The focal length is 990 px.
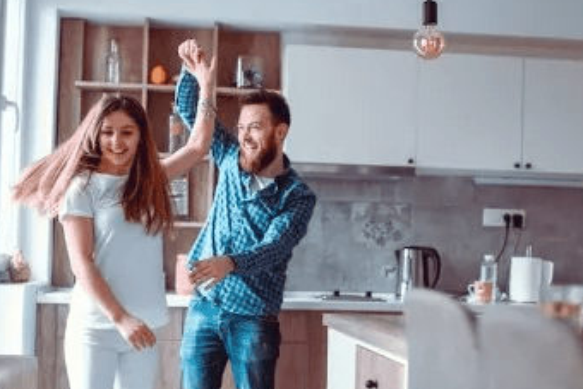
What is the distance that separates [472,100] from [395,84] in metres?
0.39

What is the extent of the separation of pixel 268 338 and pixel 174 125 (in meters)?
1.49

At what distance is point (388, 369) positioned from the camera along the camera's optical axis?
2301 millimetres

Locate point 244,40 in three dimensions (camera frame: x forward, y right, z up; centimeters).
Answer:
(500, -24, 77)

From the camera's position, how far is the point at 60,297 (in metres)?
4.28

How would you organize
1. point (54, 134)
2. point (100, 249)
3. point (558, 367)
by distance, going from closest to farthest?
point (558, 367), point (100, 249), point (54, 134)

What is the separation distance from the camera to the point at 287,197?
12.0ft

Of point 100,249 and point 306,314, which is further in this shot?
point 306,314

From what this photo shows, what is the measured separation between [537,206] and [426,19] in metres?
2.18

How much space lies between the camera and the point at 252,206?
368 centimetres

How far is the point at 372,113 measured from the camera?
15.5ft

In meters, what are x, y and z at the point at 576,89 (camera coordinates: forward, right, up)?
(4.88, 1.41, 0.51)

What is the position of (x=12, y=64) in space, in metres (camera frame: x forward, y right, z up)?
(4.45, -1.24, 0.58)

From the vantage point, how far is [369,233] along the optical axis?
16.6 feet

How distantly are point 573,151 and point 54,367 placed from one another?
2.68 m

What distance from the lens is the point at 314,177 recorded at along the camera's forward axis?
5.01 metres

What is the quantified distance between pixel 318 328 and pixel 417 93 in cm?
124

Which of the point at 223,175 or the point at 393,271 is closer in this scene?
the point at 223,175

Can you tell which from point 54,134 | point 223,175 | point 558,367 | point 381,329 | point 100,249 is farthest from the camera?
point 54,134

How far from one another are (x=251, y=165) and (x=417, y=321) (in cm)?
214

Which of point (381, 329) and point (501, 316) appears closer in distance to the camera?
point (501, 316)

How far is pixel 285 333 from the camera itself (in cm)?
441

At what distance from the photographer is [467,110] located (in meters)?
4.80
